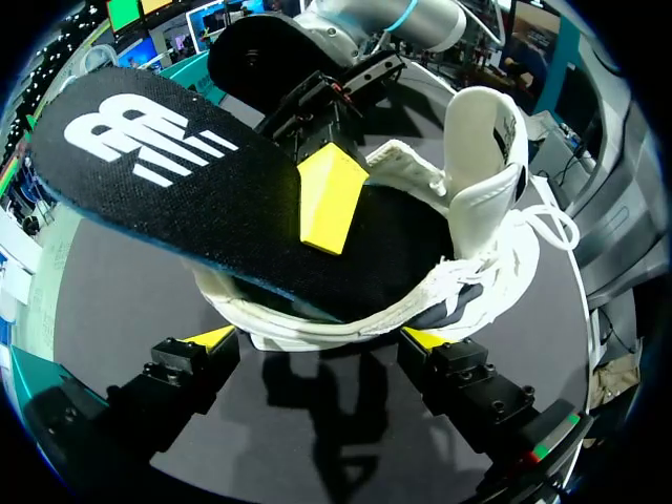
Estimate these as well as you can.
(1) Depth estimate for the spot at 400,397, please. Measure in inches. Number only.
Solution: 5.8
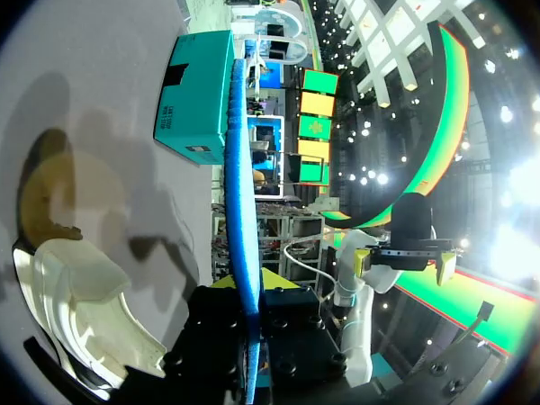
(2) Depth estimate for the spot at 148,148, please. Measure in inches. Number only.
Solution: 12.1
